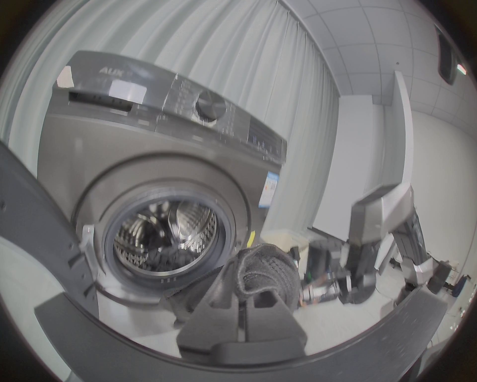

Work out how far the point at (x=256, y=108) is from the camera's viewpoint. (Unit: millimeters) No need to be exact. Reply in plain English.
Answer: The distance from the camera to the point at (x=256, y=108) is 821 millimeters.
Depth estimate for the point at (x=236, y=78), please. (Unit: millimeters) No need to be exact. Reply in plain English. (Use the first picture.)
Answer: The point at (x=236, y=78) sits 676 millimeters from the camera.
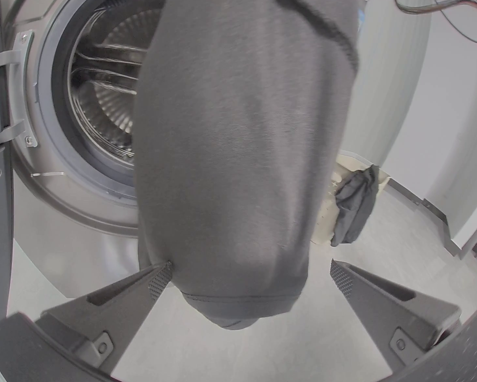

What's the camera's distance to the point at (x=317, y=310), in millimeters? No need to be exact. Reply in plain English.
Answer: Relative to the camera, the point at (x=317, y=310) sits at a depth of 437 millimeters.
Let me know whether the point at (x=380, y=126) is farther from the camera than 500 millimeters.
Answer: Yes
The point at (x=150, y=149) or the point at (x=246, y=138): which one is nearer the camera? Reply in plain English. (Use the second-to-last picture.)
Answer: Of the point at (x=246, y=138) and the point at (x=150, y=149), the one nearer the lens is the point at (x=150, y=149).
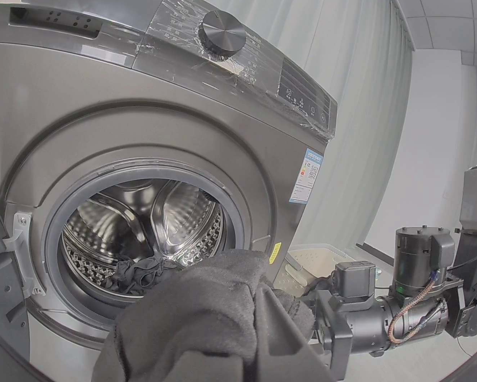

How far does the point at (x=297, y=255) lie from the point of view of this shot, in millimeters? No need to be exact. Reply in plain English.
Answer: Looking through the camera, the point at (x=297, y=255) is about 835 millimeters away.
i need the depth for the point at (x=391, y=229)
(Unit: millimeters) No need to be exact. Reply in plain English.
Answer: The point at (x=391, y=229) has a depth from the camera of 1857 millimeters.
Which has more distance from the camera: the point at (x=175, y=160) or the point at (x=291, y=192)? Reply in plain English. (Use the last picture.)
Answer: Ranking the point at (x=291, y=192) and the point at (x=175, y=160) by depth, the farther comes out as the point at (x=291, y=192).
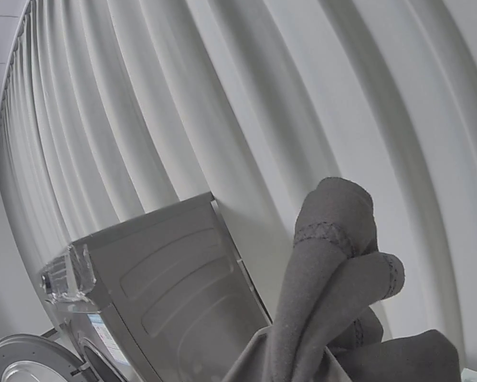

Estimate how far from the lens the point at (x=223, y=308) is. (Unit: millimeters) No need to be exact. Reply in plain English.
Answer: The camera is separated from the point at (x=223, y=308) by 595 millimeters.
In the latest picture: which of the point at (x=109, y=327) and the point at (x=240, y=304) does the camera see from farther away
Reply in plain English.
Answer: Ranking the point at (x=109, y=327) and the point at (x=240, y=304) by depth, the farther comes out as the point at (x=240, y=304).
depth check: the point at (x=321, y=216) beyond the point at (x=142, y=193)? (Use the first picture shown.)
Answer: Yes
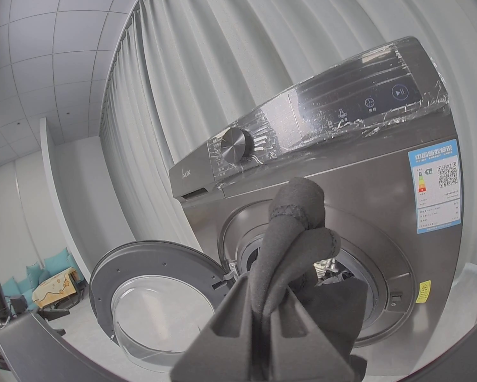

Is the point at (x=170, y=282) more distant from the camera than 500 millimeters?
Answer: No
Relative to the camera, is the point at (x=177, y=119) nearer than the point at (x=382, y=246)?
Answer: No
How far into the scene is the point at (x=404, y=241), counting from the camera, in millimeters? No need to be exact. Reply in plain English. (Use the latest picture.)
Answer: The camera is separated from the point at (x=404, y=241) by 153 millimeters.
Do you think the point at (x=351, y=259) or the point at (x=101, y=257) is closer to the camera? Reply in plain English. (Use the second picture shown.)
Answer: Between the point at (x=351, y=259) and the point at (x=101, y=257), the one that comes first in depth is the point at (x=101, y=257).
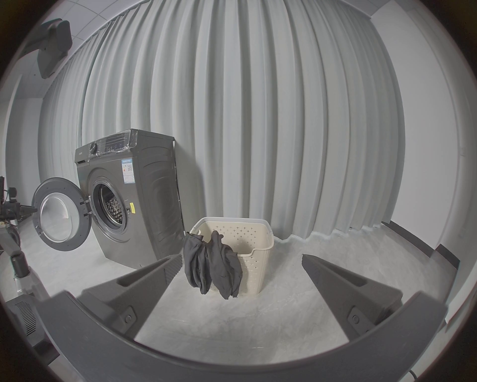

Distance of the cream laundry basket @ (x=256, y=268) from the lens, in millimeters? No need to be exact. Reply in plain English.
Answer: From where the picture was taken, the cream laundry basket @ (x=256, y=268) is about 514 millimeters away.
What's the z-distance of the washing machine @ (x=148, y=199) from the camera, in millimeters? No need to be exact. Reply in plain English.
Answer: The distance between the camera and the washing machine @ (x=148, y=199) comes out to 571 millimeters.
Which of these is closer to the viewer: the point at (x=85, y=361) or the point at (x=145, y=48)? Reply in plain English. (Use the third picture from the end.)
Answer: Weighing the point at (x=85, y=361) against the point at (x=145, y=48) for camera distance, the nearer is the point at (x=85, y=361).
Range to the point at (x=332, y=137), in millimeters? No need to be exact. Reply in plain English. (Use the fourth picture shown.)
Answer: The z-distance from the camera to the point at (x=332, y=137) is 564 millimeters.
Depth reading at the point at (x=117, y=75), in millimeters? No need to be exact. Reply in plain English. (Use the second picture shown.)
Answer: The distance between the camera and the point at (x=117, y=75) comes out to 306 millimeters.
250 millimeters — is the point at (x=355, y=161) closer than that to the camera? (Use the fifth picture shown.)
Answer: Yes
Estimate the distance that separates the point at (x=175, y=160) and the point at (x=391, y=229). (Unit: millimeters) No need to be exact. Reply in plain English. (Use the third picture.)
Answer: The real-world distance between the point at (x=175, y=160) and the point at (x=391, y=229) is approximately 2587 millimeters.
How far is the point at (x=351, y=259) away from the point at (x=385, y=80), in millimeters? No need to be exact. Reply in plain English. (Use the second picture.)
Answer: A straight line from the point at (x=351, y=259) to the point at (x=385, y=80) would be 1404 millimeters long.
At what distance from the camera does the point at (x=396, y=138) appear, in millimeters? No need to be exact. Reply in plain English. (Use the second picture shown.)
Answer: Along the camera's viewing axis, the point at (x=396, y=138) is 1570 millimeters out.
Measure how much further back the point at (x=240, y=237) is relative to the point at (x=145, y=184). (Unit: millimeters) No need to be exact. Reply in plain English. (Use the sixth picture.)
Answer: The depth of the point at (x=240, y=237) minus the depth of the point at (x=145, y=184) comes out to 210 millimeters.
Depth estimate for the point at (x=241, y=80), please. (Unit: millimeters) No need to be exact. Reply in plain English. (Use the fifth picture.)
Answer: The camera sees the point at (x=241, y=80) at a depth of 748 millimeters.
